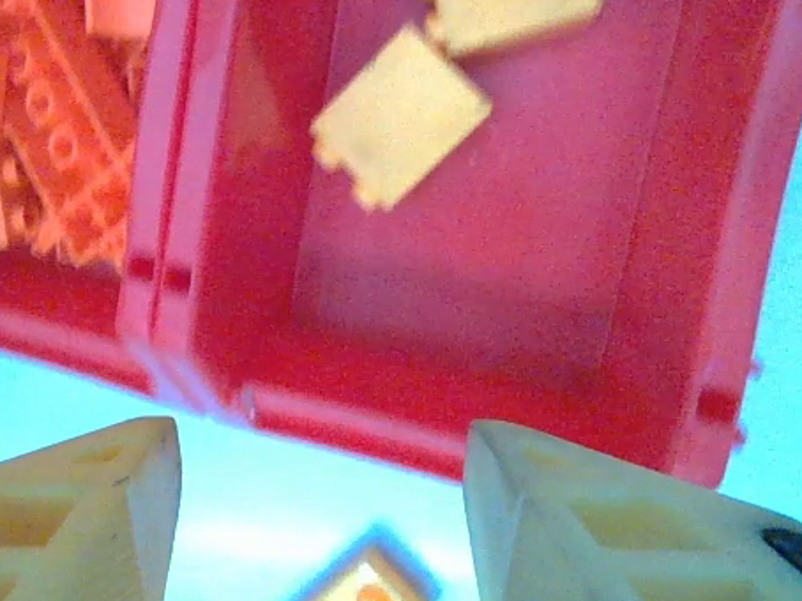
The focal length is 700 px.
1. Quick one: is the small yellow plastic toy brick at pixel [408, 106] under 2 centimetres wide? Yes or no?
No
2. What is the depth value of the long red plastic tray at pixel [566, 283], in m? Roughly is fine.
0.20 metres
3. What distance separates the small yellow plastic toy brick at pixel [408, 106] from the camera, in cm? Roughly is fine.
18 centimetres
